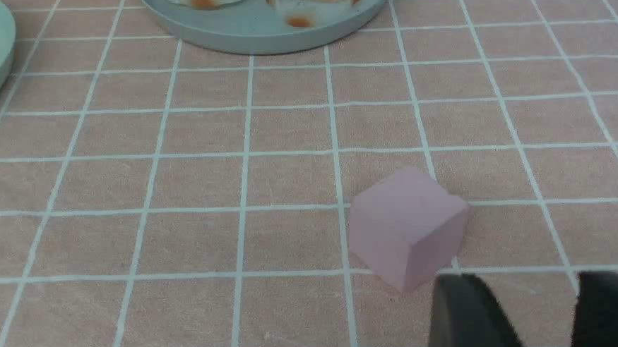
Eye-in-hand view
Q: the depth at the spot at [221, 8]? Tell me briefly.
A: From where the picture was taken, the spot at [221, 8] is about 44.8 cm away.
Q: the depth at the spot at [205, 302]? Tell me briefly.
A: From where the picture was taken, the spot at [205, 302] is about 27.4 cm away.
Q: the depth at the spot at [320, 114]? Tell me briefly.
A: From where the picture was taken, the spot at [320, 114] is about 36.5 cm away.
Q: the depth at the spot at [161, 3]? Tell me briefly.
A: From where the picture was taken, the spot at [161, 3] is about 44.8 cm away.
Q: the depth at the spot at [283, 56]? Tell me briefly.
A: From where the picture was taken, the spot at [283, 56] is about 40.9 cm away.
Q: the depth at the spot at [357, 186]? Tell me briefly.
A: From where the picture was taken, the spot at [357, 186] is about 32.3 cm away.
